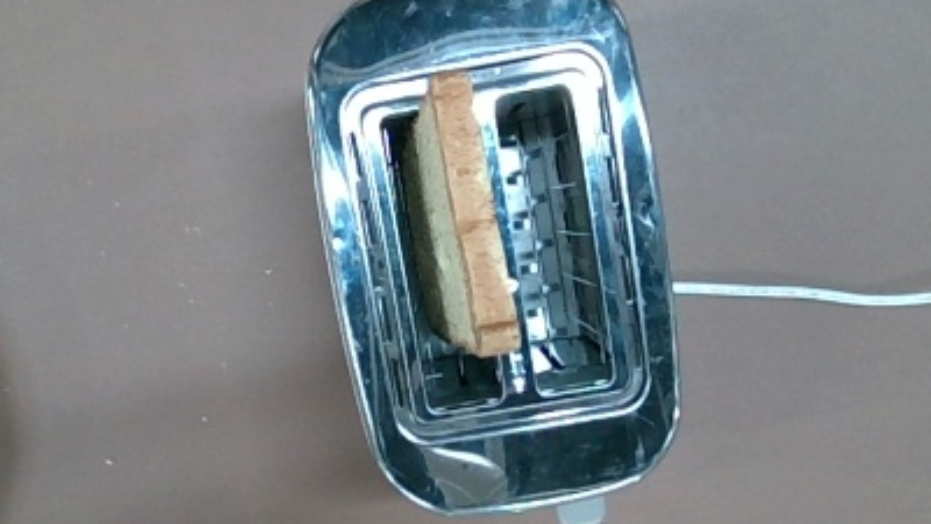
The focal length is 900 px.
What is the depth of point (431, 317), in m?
0.423
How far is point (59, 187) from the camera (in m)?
0.593
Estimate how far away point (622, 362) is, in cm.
42.4
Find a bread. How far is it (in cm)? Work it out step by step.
Location: (459, 213)
Edges: (428, 90), (481, 357)
Size in the image = sqrt((481 - 428)**2 + (357 - 90)**2) = 272 px
Physical size ~ 10.4 cm
Depth = focal length * physical size / size in the image = 900 * 10.4 / 272 = 34.4 cm
